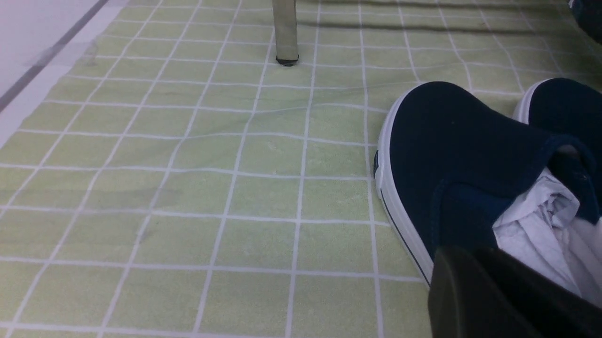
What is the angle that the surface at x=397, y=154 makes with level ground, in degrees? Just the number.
46
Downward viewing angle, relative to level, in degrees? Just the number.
44
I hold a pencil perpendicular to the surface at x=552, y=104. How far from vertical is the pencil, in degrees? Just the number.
25
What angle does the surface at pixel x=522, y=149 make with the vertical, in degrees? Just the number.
29
